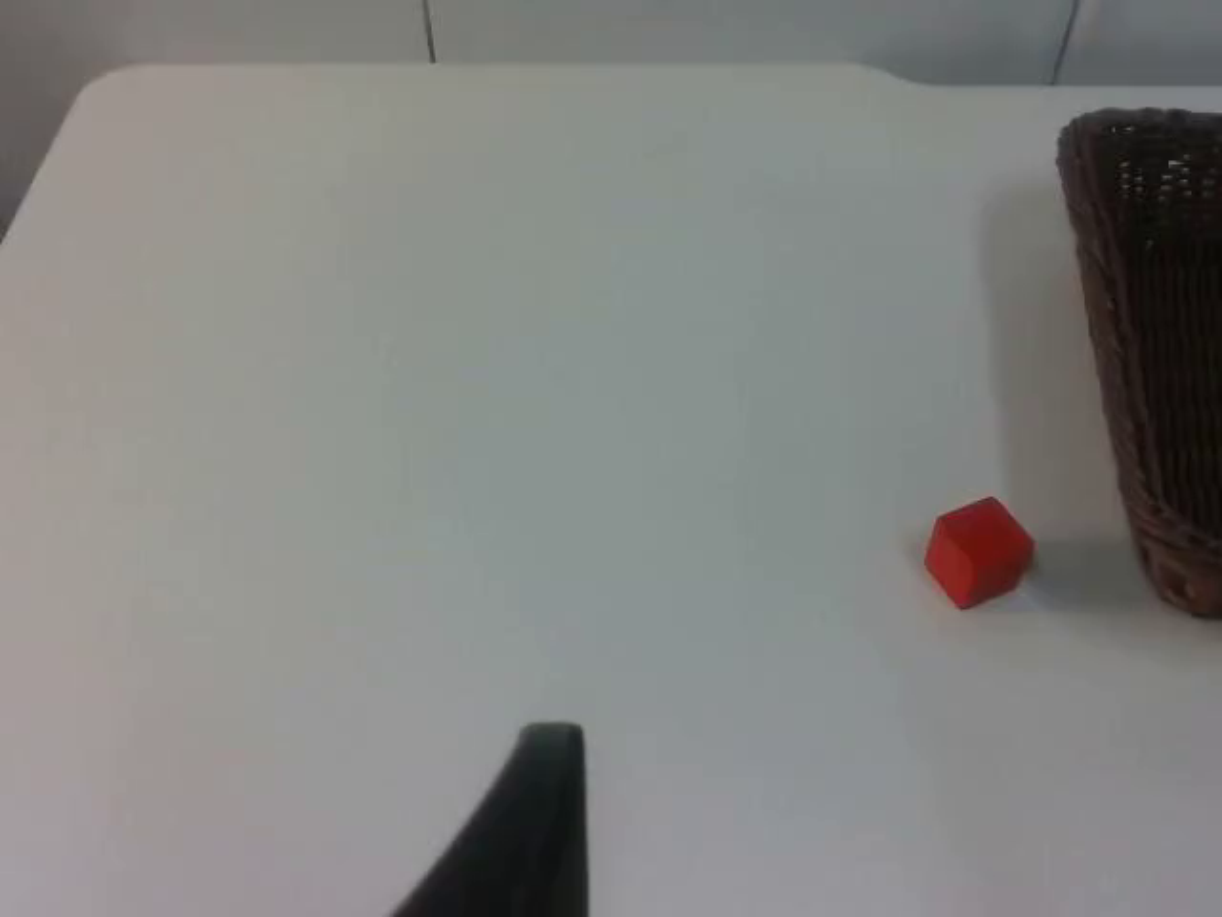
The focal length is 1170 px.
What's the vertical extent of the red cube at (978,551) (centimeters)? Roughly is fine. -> 3
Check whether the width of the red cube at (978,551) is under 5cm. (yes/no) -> yes
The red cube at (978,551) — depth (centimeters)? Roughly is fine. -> 46
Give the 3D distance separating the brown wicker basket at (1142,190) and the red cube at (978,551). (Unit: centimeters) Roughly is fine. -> 26
